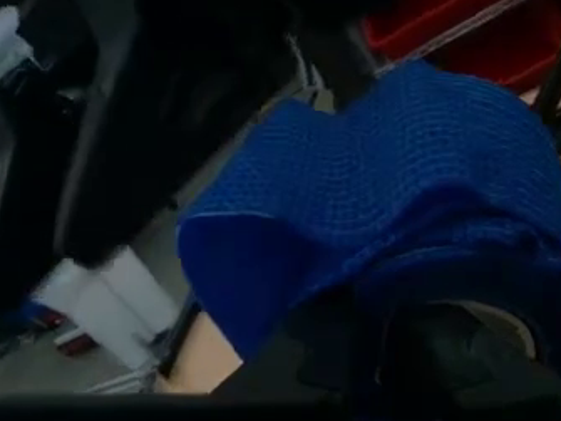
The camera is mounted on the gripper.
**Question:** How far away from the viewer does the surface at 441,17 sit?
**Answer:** It's about 1.730 m away.

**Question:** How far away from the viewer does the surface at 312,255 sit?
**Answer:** It's about 0.089 m away.

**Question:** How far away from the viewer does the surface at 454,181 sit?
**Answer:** It's about 0.082 m away.

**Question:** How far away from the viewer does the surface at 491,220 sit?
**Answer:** It's about 0.082 m away.

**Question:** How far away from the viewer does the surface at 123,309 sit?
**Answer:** It's about 2.565 m away.

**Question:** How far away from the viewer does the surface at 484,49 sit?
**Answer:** It's about 1.813 m away.

